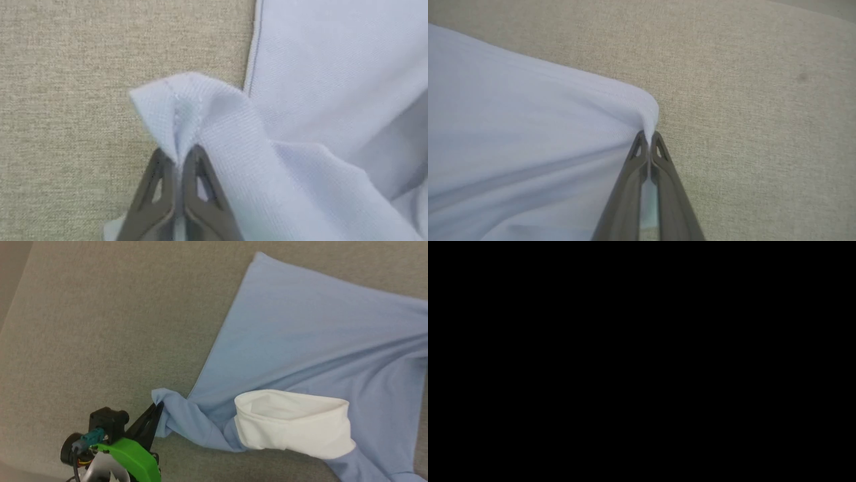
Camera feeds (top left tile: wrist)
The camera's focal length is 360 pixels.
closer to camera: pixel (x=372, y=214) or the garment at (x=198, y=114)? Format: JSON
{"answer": "garment at (x=198, y=114)"}

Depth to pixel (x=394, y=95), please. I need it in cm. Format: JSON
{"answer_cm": 19.4}

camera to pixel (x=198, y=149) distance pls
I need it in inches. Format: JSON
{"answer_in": 3.9}

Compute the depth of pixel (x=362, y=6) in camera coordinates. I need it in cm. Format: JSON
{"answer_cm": 21.4}

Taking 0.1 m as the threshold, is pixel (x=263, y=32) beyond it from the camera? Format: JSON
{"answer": true}

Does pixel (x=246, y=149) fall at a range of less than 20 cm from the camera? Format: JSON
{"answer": true}

